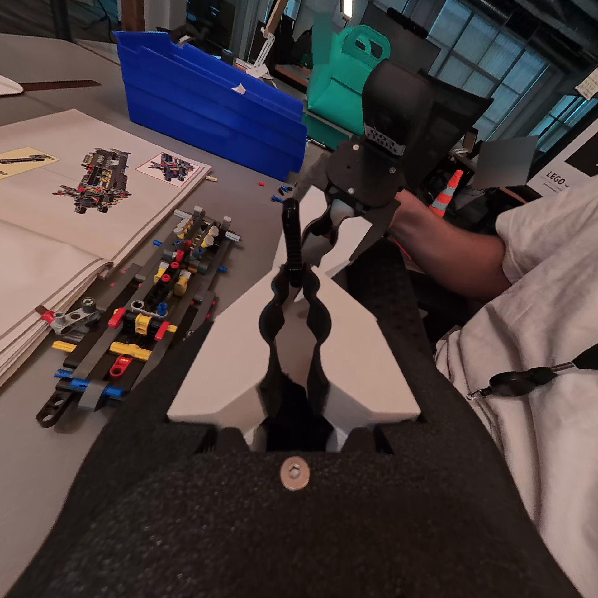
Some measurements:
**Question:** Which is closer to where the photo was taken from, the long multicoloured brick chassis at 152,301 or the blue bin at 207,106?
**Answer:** the long multicoloured brick chassis

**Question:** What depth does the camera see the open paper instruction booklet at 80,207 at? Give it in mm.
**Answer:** 237 millimeters

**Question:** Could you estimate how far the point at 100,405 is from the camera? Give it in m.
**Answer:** 0.138 meters

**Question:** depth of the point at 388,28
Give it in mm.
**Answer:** 4384 millimeters

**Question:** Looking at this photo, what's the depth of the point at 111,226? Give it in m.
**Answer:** 0.237 meters

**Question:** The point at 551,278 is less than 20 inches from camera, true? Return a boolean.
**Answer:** true

